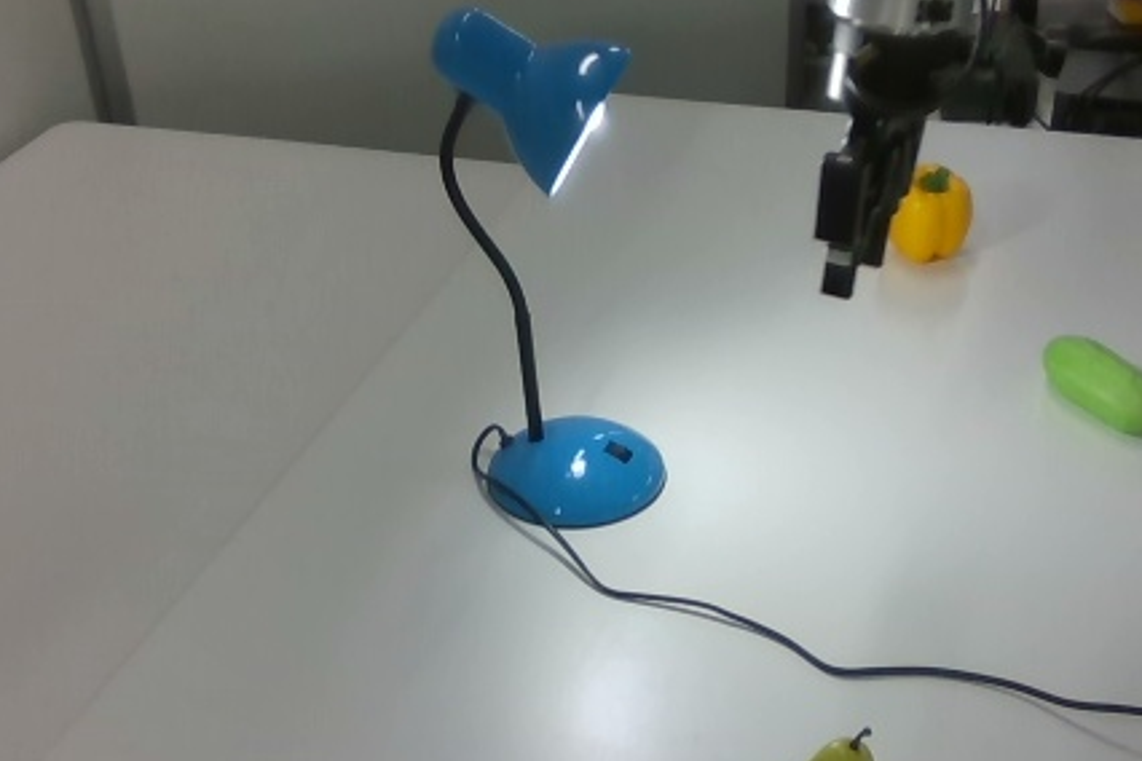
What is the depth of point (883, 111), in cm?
100.2
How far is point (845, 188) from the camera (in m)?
1.00
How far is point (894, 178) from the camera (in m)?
1.07
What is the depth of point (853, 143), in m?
1.02
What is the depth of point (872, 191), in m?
1.04
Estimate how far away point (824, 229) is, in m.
1.03
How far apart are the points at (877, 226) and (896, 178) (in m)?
0.04
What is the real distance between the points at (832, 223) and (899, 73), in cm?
10.4
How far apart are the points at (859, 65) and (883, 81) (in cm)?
1.8
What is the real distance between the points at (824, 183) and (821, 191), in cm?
0.6
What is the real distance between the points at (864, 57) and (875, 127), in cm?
4.3
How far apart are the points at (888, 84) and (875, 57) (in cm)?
1.9
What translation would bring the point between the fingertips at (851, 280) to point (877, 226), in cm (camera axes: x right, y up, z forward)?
1.9, 3.7, 0.3
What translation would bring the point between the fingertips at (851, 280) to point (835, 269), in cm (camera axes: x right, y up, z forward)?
-1.8, 0.0, -4.4
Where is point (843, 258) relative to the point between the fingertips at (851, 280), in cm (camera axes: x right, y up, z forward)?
-1.3, 0.6, -5.0
